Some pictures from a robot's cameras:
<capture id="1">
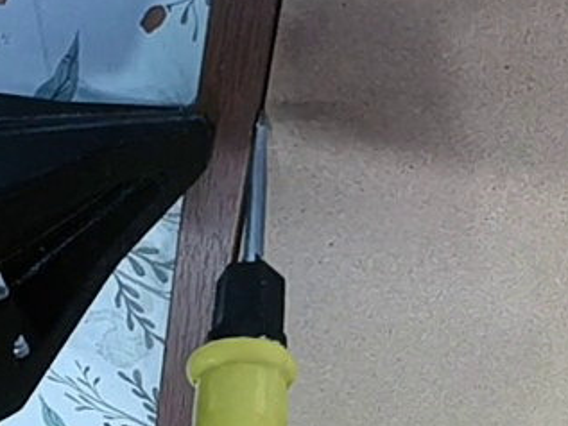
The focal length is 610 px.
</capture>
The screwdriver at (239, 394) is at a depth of 0.096 metres.
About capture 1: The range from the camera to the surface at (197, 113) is 0.148 metres.
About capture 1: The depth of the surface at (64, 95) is 0.163 metres.
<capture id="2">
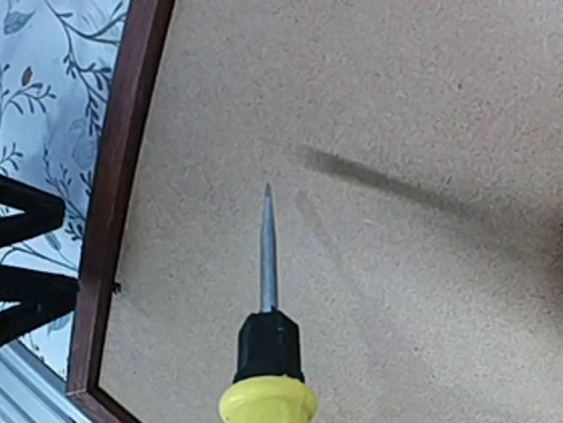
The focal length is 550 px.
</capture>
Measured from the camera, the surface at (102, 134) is 0.214 metres away.
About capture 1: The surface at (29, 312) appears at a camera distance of 0.125 metres.
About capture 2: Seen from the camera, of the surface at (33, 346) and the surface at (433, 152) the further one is the surface at (33, 346).
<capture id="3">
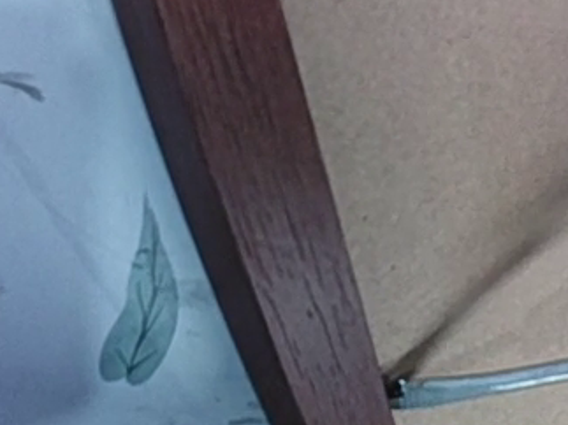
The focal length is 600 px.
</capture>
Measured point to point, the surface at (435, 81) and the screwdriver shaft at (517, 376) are 0.054 metres apart.
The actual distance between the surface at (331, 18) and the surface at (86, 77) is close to 0.035 metres.
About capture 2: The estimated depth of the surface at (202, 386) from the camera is 0.207 metres.
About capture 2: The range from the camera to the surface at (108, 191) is 0.214 metres.
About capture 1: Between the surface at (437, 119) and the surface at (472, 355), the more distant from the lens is the surface at (472, 355).
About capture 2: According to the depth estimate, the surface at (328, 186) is 0.167 metres from the camera.
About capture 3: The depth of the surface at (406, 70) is 0.091 metres.
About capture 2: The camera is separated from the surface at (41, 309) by 0.189 metres.
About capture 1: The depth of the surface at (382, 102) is 0.147 metres.
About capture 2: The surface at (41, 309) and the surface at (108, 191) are 0.055 metres apart.
